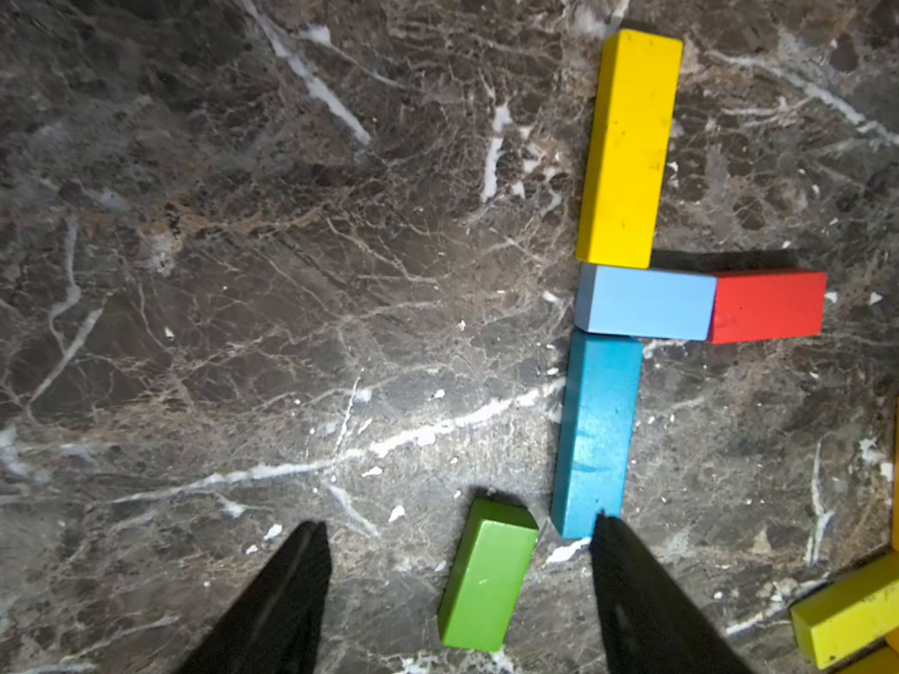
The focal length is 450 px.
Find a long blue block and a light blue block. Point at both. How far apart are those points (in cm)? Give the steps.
Long blue block: pixel (605, 359), depth ≈ 19.9 cm
Light blue block: pixel (650, 303), depth ≈ 19.8 cm
Offset in the image plane ≈ 3.0 cm
Depth offset = 19.9 - 19.8 = 0.1 cm
Total distance = sqrt(offset in the image plane^2 + depth offset^2) = sqrt(3.0^2 + 0.1^2) = 3.0 cm
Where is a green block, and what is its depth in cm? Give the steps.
Pixel: (497, 544)
Opposite edges: (452, 567), (520, 588)
Size in pixels = sqrt((520 - 452)^2 + (588 - 567)^2) = 71 px
Physical size ≈ 3.2 cm
Distance = focal length * physical size / size in pixels = 450 * 3.2 / 71 = 20.3 cm
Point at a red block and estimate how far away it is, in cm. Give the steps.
Pixel: (767, 303)
Opposite edges: (766, 271), (768, 338)
Size in pixels = sqrt((768 - 766)^2 + (338 - 271)^2) = 67 px
Physical size ≈ 3.0 cm
Distance = focal length * physical size / size in pixels = 450 * 3.0 / 67 = 20.1 cm
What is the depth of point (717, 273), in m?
0.214
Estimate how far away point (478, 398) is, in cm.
20.7
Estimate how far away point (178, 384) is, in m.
0.183
